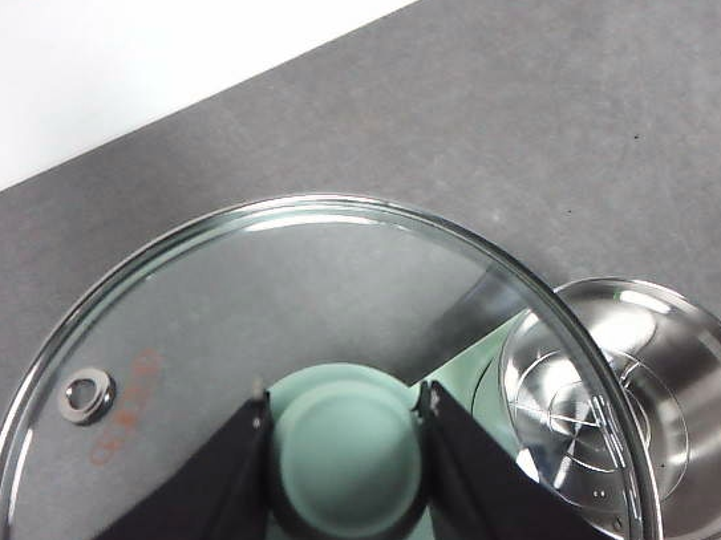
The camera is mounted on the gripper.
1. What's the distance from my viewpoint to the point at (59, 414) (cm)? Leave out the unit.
14.0
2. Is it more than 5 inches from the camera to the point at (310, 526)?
No.
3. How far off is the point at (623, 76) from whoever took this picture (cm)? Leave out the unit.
66.5
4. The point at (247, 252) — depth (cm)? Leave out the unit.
16.4
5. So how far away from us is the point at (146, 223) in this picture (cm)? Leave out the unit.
54.8
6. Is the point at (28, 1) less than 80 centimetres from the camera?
Yes.
